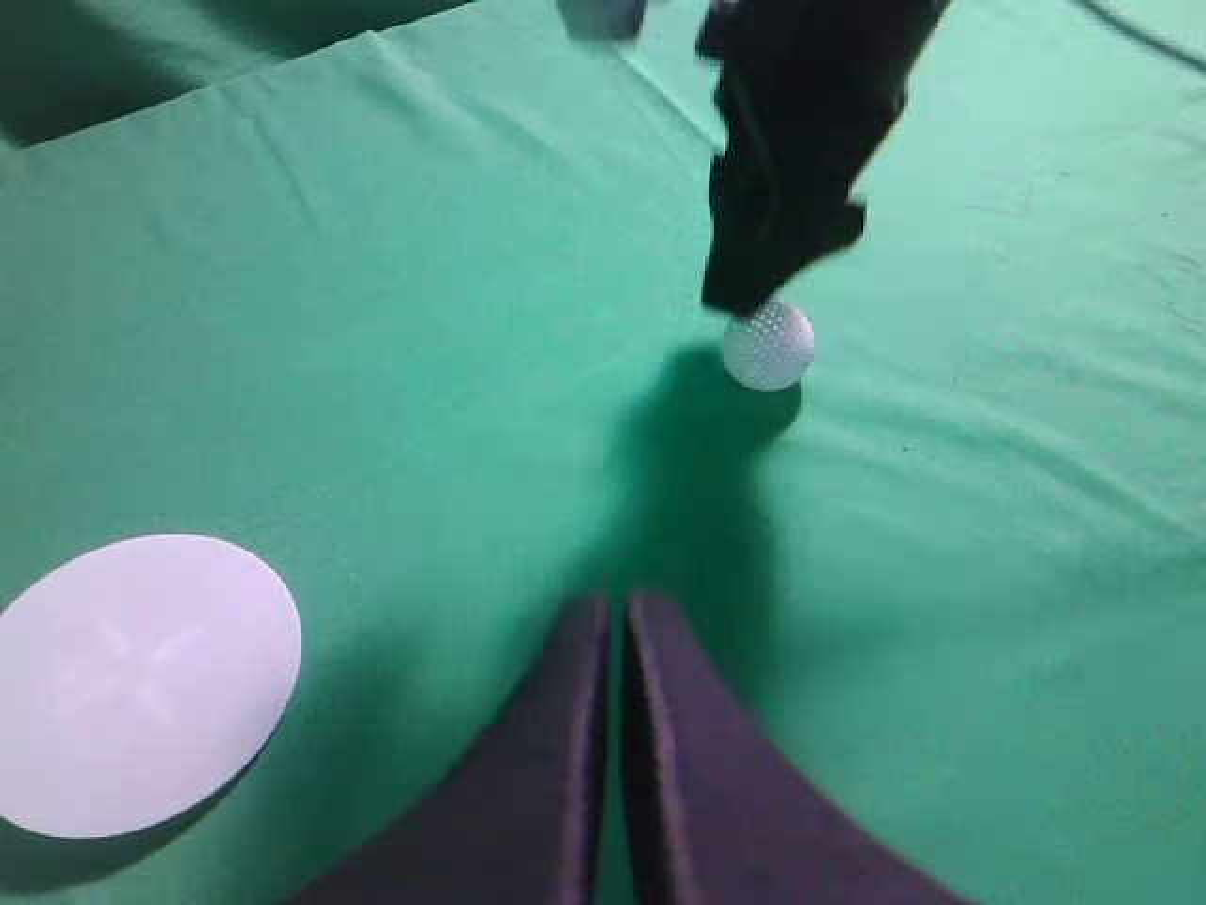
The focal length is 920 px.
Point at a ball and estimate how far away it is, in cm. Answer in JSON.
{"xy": [771, 344], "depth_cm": 38.5}
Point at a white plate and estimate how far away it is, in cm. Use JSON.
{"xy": [132, 681], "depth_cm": 34.3}
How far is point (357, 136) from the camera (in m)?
0.57
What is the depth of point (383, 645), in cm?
35.1
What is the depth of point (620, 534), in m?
0.37
